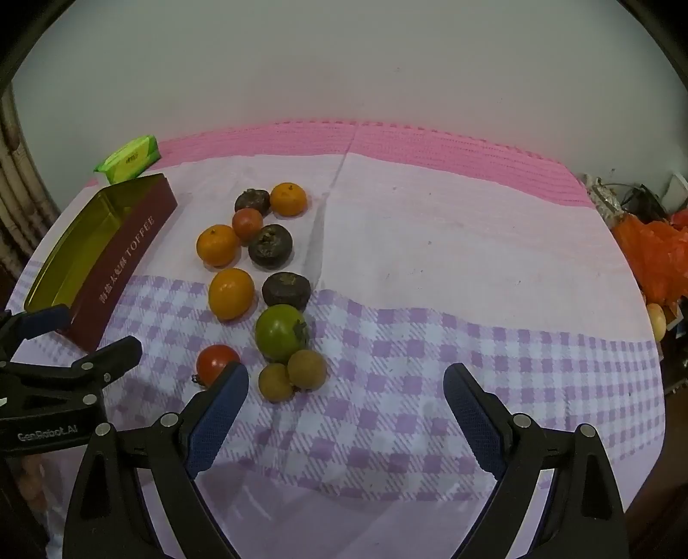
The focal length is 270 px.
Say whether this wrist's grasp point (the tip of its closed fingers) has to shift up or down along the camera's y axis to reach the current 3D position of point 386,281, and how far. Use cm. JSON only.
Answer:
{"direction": "up", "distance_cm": 4.4}

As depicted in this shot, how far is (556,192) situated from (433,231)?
1.011 ft

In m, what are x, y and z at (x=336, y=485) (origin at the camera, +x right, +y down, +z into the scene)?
(-0.005, 0.118, 0.131)

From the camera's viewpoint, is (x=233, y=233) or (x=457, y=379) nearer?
(x=457, y=379)

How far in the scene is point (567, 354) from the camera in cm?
17.3

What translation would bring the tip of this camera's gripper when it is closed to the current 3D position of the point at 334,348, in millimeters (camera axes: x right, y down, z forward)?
(-7, 2, 48)

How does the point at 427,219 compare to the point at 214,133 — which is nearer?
the point at 427,219

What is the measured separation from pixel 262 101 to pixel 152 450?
0.557 m

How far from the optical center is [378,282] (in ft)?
0.713

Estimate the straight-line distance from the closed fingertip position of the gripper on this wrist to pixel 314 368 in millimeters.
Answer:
30

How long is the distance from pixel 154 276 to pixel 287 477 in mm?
226

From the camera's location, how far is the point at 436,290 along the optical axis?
213 mm

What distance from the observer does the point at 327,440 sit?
147 mm

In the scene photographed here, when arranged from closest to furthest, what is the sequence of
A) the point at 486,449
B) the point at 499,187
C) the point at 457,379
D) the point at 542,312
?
1. the point at 486,449
2. the point at 457,379
3. the point at 542,312
4. the point at 499,187

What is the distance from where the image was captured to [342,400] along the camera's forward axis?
162mm

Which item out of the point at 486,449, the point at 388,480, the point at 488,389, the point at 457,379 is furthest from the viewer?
the point at 488,389

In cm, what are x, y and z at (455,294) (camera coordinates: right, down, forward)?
(9.4, 0.3, 21.1)

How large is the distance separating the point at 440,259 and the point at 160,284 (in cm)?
27.2

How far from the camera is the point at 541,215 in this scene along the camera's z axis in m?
0.288

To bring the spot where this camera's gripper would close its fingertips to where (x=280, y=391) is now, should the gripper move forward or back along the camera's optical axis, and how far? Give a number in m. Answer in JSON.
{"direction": "forward", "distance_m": 0.022}

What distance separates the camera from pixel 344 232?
246 mm

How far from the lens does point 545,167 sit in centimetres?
35.7

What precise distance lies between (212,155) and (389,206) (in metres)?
0.330

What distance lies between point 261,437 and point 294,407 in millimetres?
30

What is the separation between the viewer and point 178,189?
1.053 feet

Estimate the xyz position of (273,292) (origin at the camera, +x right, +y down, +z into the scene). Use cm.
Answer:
(-5.1, 0.0, 18.6)

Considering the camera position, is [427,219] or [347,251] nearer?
[347,251]
